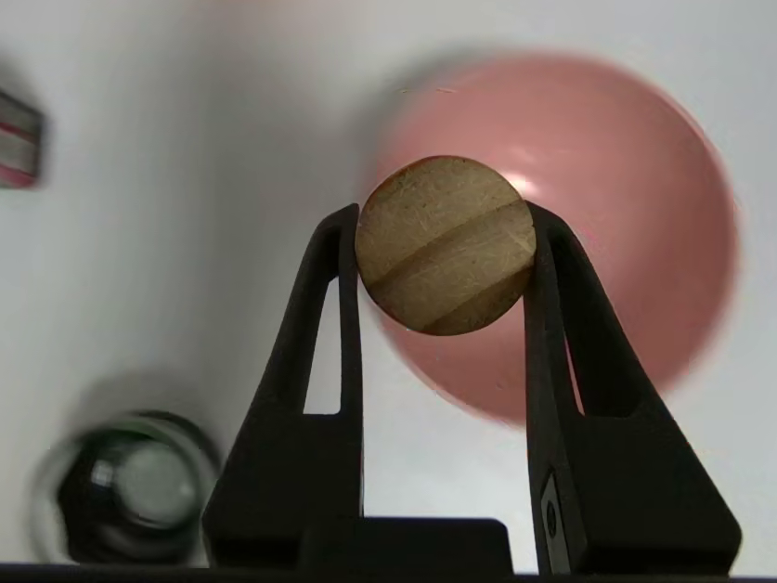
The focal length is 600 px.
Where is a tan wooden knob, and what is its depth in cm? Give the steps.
Position in the image: (446, 248)
Endpoints: (356, 246), (536, 246)
Span in pixels = 536 - 356 = 180 px
Physical span ≈ 3.1 cm
Depth = focal length · physical span / span in pixels = 600 · 3.1 / 180 = 10.3 cm
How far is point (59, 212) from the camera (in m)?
0.319
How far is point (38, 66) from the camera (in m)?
0.331
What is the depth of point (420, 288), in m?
0.106
